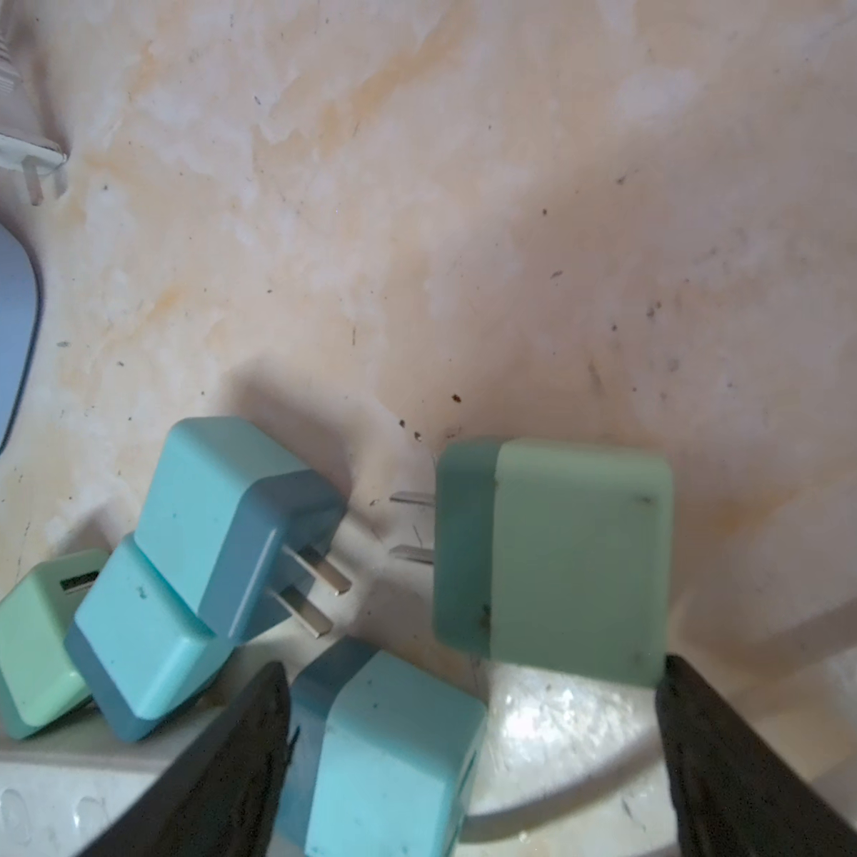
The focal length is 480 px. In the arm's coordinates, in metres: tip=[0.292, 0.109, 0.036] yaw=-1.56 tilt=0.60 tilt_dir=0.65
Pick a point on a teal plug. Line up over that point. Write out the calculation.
Teal plug: at (550, 558)
Where the gripper would land: (504, 632)
Error right in the picture ≈ 0.018 m
Error up in the picture ≈ 0.027 m
Picture right, in the arm's axes = (cos(yaw), sin(yaw)) = (cos(-1.56), sin(-1.56)) = (0.011, -1.000)
Picture up, in the arm's axes = (-sin(yaw), cos(yaw)) = (1.000, 0.011)
Move = error right × picture right + error up × picture up = 0.018 × (0.011, -1.000) + 0.027 × (1.000, 0.011) = (0.027, -0.018) m
Goal = tip + move = (0.292, 0.109) + (0.027, -0.018) = (0.319, 0.091) m
Length of the move = √(0.027² + (-0.018)²) = 0.032 m
Already lined up (within 0.02 m)? 0.032 ≥ 0.02, so no
